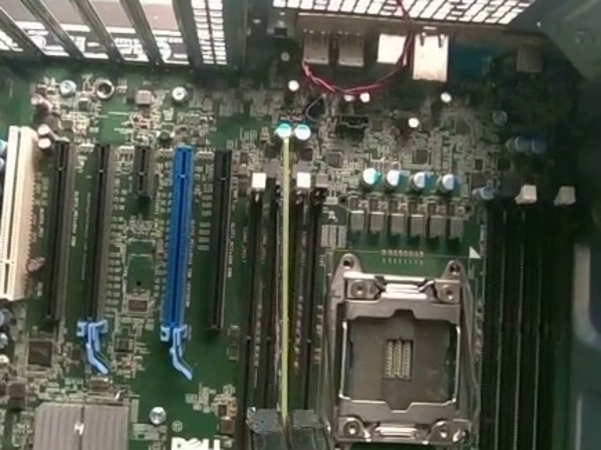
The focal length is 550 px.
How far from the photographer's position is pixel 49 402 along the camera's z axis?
265 millimetres

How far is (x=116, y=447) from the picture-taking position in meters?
0.263

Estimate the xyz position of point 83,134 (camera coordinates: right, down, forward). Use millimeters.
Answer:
(-113, -47, 275)

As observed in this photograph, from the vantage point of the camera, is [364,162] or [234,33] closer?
[234,33]

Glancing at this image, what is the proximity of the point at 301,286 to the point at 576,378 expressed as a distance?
0.150 m

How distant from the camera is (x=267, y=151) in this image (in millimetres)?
285

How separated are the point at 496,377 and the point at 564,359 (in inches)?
1.50

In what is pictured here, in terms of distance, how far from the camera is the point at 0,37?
24.6 cm

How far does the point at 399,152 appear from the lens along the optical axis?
292 millimetres

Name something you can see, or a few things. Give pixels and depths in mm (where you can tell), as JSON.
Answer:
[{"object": "socket", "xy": [398, 358], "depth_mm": 284}, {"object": "ram", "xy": [288, 269]}]

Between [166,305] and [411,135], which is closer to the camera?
[166,305]

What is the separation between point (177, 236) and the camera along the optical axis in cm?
26.9

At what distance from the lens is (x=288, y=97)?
0.287 meters

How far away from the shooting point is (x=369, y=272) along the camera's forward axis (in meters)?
0.287

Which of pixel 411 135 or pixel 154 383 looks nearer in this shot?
pixel 154 383

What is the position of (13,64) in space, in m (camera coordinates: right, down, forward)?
(-0.151, -0.085, 0.272)

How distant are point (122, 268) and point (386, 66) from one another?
167mm

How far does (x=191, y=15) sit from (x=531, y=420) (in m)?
0.257
